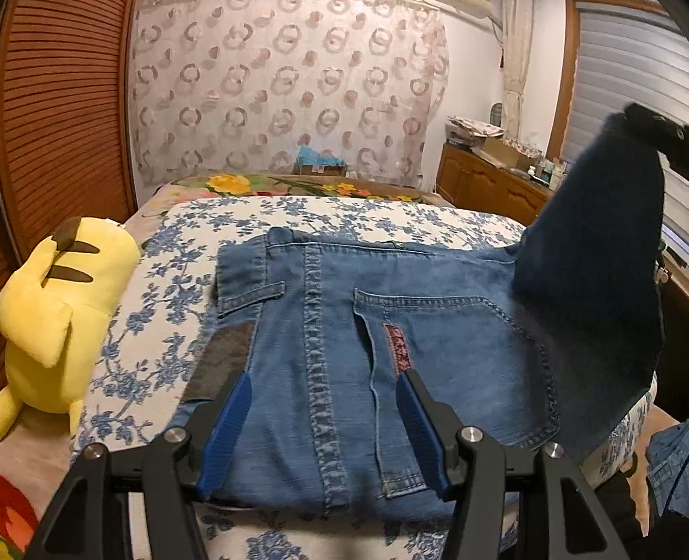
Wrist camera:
The nearer to the camera, of pixel (254, 147) and the pants at (425, 332), is the pants at (425, 332).
distance from pixel (254, 147) to the pants at (425, 332) is roughly 207.7 centimetres
Looking through the camera, pixel (177, 163) is about 179.9 centimetres away.
In this photo, of pixel (487, 175) and pixel (541, 388), the one closer to the camera is pixel (541, 388).
The Euclidean distance from pixel (274, 287) to pixel (177, 163) measures 212.9 centimetres.
The camera depth at pixel (274, 287) is 22.6 centimetres.
